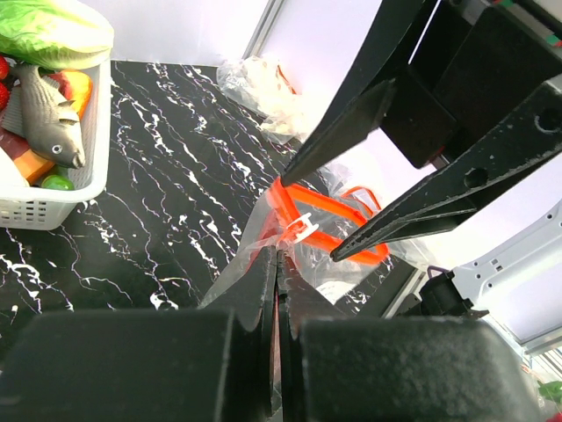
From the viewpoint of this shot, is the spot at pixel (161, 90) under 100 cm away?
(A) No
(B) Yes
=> (B) Yes
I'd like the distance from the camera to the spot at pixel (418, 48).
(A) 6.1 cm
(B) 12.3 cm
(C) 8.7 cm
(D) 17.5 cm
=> (D) 17.5 cm
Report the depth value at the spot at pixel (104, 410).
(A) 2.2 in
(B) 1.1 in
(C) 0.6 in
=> (B) 1.1 in
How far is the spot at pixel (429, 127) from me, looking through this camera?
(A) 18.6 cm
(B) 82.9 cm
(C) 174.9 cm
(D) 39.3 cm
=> (A) 18.6 cm
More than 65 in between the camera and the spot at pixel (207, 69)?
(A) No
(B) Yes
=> (A) No
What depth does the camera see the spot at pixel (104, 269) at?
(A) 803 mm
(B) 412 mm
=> (B) 412 mm
